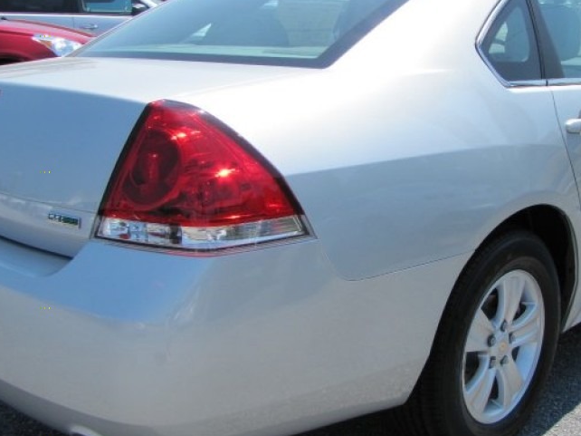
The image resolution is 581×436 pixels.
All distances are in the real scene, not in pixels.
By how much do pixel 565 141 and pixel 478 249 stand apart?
0.53 metres

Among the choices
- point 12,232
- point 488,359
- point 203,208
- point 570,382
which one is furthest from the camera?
point 570,382

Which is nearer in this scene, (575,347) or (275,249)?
(275,249)

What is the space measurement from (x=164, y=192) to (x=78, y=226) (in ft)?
0.78

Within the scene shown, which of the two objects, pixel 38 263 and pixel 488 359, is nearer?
pixel 38 263

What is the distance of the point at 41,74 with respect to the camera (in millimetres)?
2176

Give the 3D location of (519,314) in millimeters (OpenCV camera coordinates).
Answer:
(749, 314, 2474)

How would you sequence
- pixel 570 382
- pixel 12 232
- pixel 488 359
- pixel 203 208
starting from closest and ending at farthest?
pixel 203 208, pixel 12 232, pixel 488 359, pixel 570 382

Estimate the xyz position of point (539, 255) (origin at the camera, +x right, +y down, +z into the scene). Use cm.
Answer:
(79, 12, 238)

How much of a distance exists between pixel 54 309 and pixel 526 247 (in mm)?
1384

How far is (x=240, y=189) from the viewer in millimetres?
1694

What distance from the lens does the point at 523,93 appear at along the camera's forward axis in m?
2.34

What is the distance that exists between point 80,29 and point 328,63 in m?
8.54

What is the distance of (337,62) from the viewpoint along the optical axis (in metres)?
2.02

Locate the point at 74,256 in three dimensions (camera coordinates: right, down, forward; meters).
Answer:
(-0.50, 0.09, 1.80)

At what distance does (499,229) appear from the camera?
226 centimetres

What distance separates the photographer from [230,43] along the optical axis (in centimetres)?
247

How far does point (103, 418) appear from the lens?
1.71 metres

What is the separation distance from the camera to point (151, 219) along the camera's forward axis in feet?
5.57

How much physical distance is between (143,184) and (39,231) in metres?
0.35

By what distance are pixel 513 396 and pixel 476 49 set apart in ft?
3.67

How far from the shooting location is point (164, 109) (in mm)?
1738
